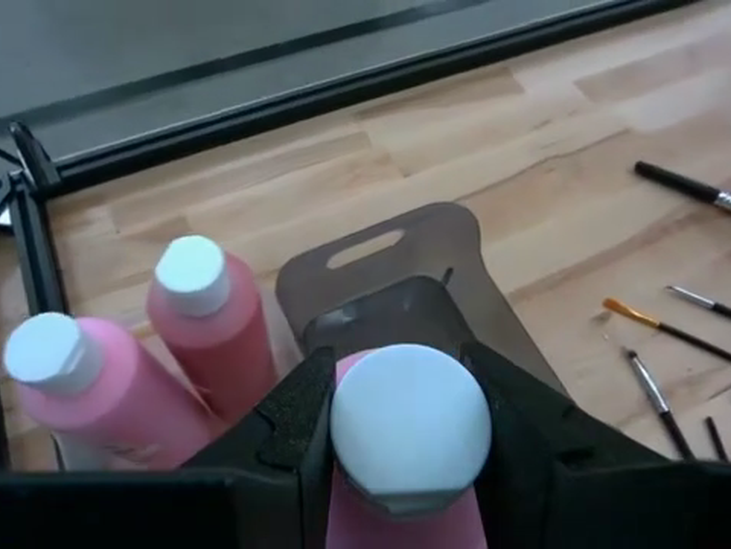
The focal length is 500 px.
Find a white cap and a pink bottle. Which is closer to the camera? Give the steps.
White cap: pixel (408, 414), depth ≈ 7.9 cm
Pink bottle: pixel (101, 394), depth ≈ 19.6 cm
Compare the depths: 7.9 < 19.6
Answer: white cap
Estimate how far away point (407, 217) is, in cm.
31.6
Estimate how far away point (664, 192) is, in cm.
43.9
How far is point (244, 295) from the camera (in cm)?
22.0
